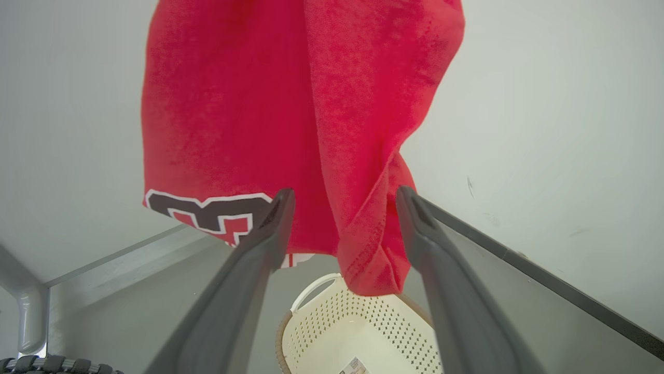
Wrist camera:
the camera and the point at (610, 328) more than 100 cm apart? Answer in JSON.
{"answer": false}
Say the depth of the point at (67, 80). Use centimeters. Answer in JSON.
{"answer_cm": 50.8}
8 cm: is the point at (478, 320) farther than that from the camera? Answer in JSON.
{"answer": false}
